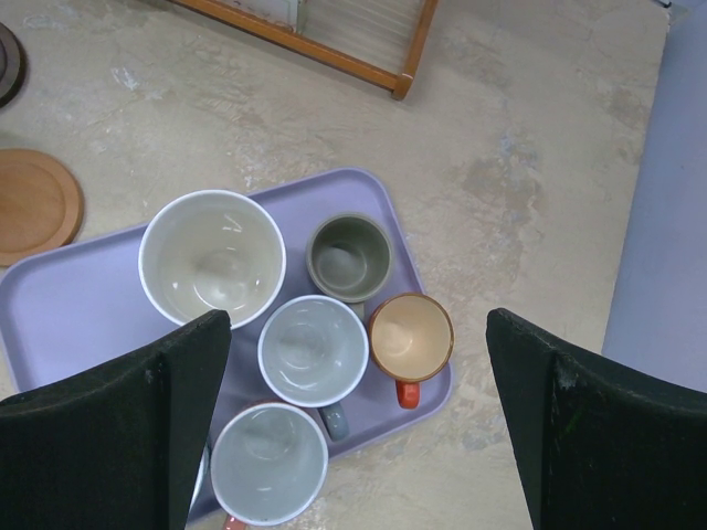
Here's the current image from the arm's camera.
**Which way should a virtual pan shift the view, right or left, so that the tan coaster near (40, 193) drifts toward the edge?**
Right

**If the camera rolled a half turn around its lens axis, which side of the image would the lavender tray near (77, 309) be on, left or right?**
Right

